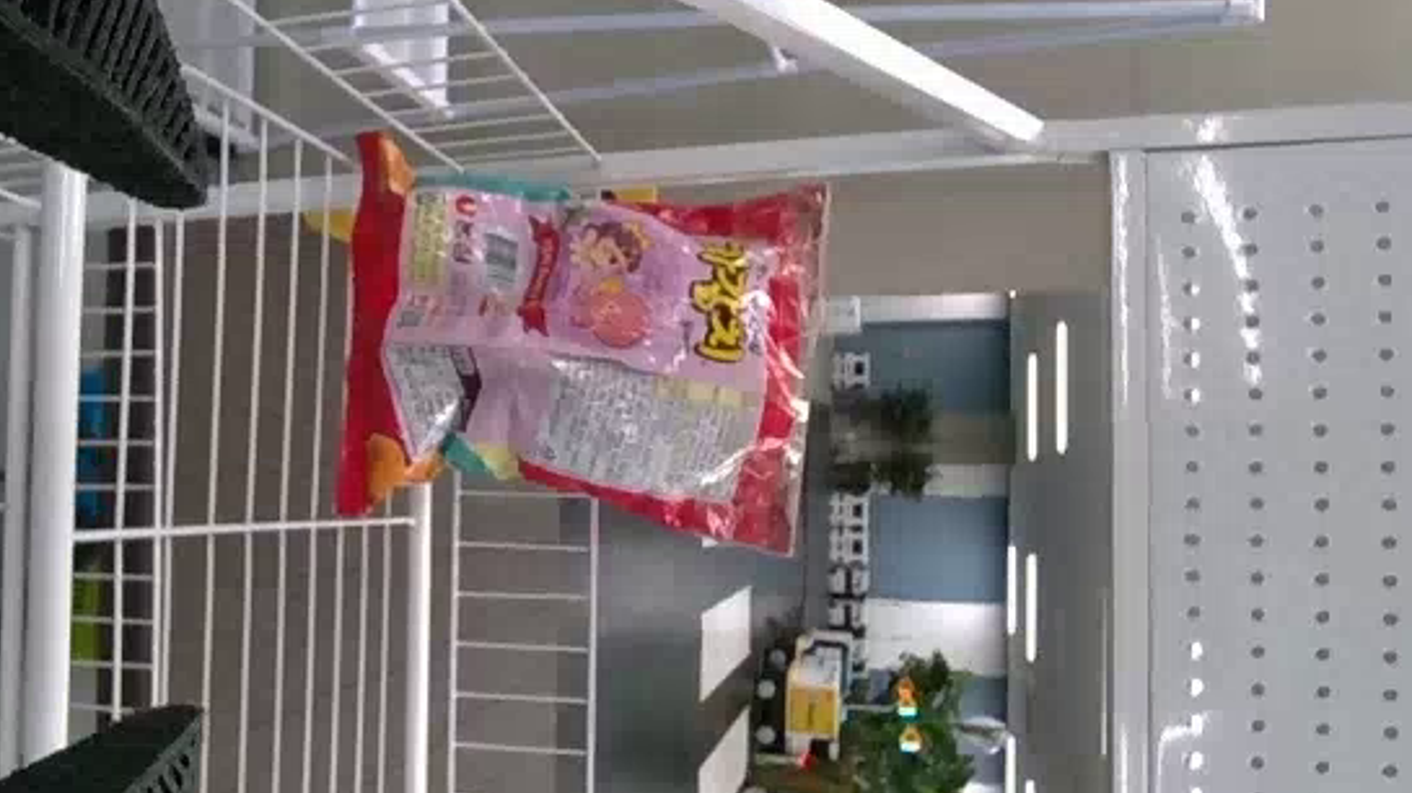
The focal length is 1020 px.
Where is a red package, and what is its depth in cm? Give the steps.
Pixel: (604, 348)
Opposite edges: (353, 324), (805, 363)
Span in the image = √((805 - 353)² + (363 - 324)²) = 454 px
Actual span ≈ 21.0 cm
Depth = focal length × actual span / span in the image = 1020 × 21.0 / 454 = 47.2 cm
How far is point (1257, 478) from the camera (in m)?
0.441
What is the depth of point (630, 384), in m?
0.449
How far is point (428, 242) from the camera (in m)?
0.454
